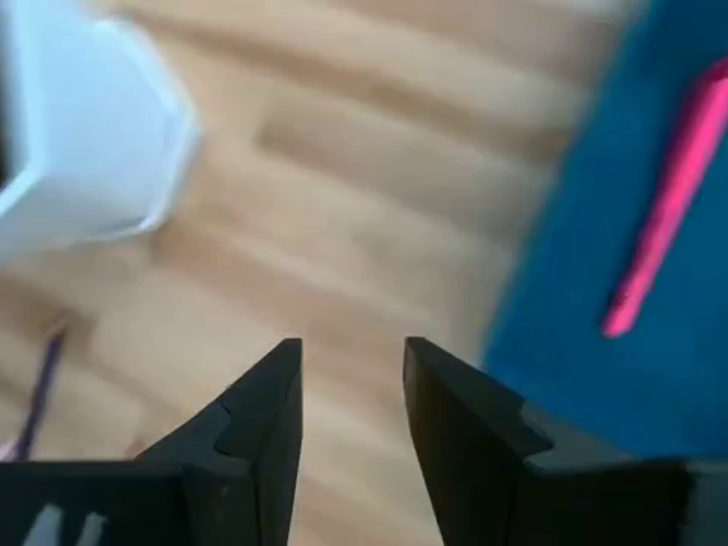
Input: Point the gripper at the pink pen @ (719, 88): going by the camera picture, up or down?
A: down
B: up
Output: B
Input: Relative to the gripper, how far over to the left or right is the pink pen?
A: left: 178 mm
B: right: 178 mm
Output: B
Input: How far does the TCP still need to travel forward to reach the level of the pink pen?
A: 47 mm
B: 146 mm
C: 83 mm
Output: B
